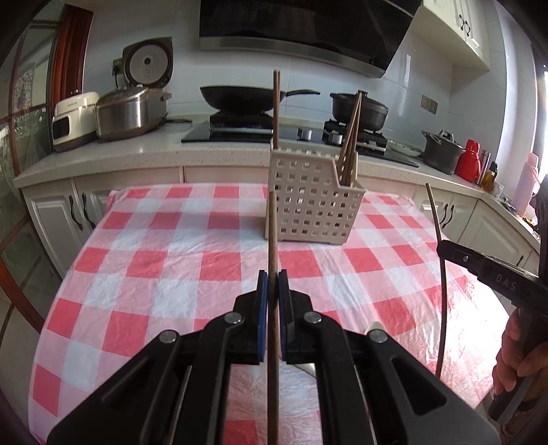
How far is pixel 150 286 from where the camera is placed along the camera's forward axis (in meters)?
0.23

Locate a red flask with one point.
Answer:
(471, 161)

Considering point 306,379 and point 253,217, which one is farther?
point 253,217

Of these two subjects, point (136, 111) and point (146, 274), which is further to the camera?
point (136, 111)

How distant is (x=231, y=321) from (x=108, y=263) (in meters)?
0.29

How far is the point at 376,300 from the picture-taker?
0.835 ft

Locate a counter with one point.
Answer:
(137, 161)

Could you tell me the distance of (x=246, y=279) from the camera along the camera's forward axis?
26.9 centimetres

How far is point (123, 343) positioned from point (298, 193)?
29.7cm

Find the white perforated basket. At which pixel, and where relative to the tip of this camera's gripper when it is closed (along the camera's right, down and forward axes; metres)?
(312, 209), offset (0.058, -0.058, 0.178)

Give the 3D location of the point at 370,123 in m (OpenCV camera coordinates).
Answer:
(0.363, -0.379, 0.662)

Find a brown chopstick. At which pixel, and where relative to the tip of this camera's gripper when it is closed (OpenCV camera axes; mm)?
[273,236], offset (0, -27, 22)

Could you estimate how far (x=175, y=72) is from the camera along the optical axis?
732 millimetres

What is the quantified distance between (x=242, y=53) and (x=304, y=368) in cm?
111.5

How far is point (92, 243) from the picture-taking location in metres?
0.27

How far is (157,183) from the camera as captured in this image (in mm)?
475

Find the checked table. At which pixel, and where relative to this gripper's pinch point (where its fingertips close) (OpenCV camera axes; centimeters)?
(154, 240), offset (-19.4, -1.0, 17.8)

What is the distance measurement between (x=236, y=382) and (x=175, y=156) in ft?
1.49

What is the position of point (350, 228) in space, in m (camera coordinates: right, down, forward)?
(0.126, 0.006, 0.330)

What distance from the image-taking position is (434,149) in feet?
2.33

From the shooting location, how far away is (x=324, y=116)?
98.7 cm

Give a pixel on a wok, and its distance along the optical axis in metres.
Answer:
(240, 98), 0.562 metres

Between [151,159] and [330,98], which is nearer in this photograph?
[151,159]
